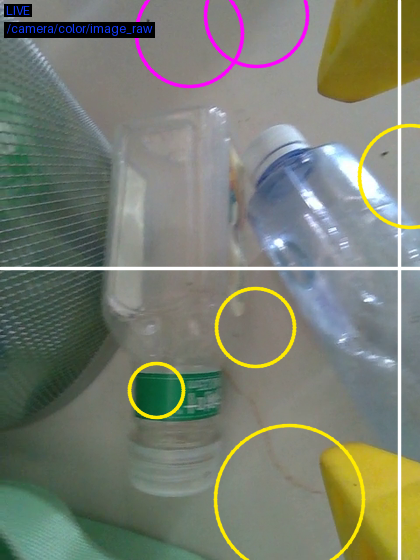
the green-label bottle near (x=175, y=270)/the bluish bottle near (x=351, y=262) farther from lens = The bluish bottle
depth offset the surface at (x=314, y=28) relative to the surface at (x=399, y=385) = 7 centimeters
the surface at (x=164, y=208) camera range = 15 centimeters
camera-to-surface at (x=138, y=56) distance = 26 centimeters
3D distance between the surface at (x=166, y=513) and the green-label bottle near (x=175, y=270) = 12 centimeters
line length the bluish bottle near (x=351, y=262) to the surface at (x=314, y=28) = 16 centimeters
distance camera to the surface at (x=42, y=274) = 14 centimeters
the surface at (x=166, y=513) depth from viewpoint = 17 centimeters
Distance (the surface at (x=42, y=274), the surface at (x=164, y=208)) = 6 centimeters
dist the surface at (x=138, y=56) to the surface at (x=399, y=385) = 28 centimeters
